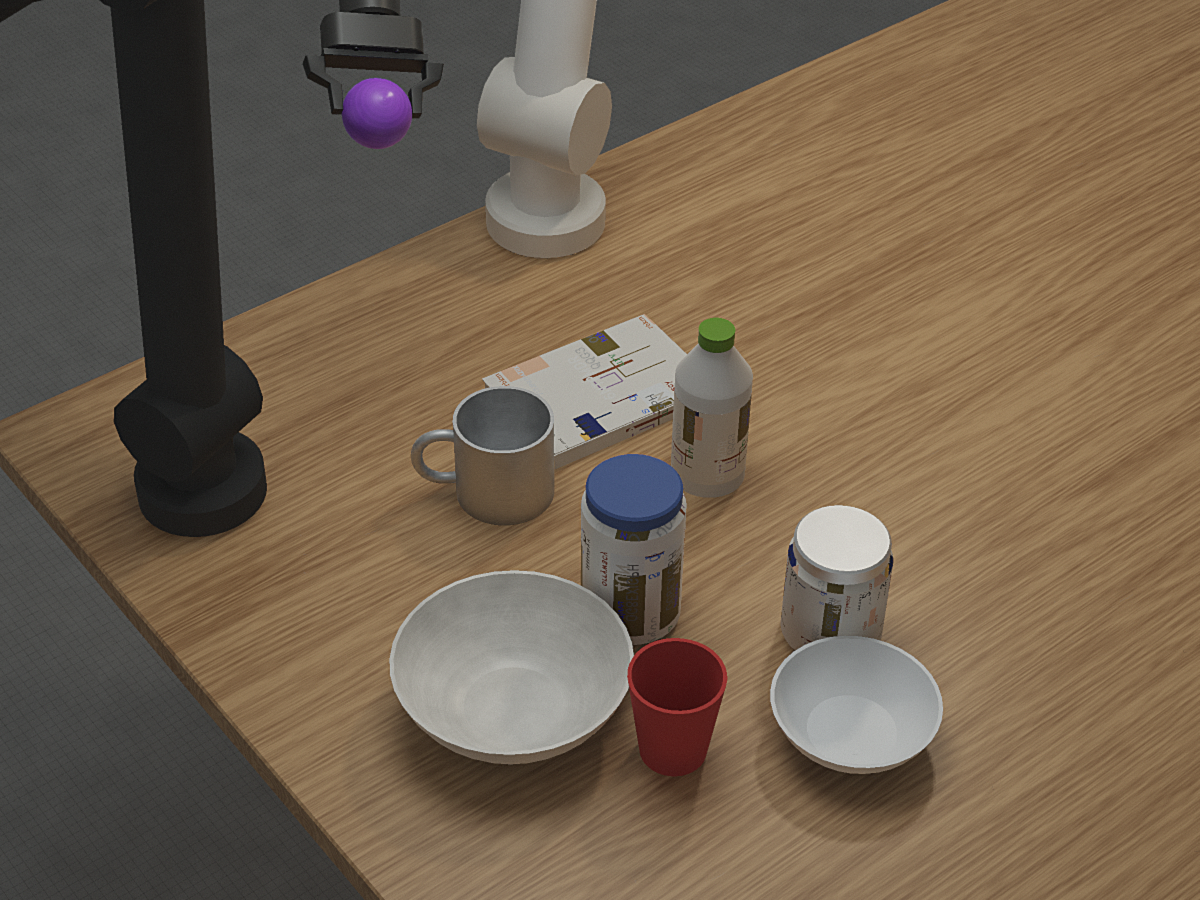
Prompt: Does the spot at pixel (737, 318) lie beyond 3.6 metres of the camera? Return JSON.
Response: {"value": false}

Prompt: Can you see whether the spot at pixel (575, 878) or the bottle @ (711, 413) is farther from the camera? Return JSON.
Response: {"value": "bottle @ (711, 413)"}

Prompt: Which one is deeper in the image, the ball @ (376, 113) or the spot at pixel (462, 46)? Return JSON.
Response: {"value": "spot at pixel (462, 46)"}

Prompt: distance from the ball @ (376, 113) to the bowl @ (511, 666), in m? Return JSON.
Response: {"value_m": 0.45}

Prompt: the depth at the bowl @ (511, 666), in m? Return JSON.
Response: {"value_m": 1.57}

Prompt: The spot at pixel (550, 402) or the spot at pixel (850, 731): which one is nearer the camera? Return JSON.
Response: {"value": "spot at pixel (850, 731)"}

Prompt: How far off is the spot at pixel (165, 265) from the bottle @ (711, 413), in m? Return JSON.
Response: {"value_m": 0.46}

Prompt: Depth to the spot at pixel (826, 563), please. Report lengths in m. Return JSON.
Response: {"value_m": 1.51}

